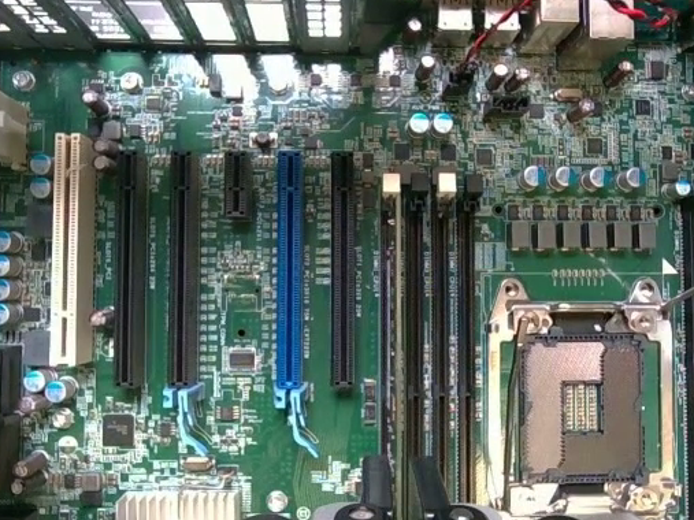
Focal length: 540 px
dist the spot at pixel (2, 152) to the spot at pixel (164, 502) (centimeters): 14.4
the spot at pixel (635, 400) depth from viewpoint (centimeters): 21.4
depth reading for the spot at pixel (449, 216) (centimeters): 21.6
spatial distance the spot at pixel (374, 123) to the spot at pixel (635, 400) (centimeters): 15.5
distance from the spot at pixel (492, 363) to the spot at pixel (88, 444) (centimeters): 16.2
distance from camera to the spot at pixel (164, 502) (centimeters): 20.2
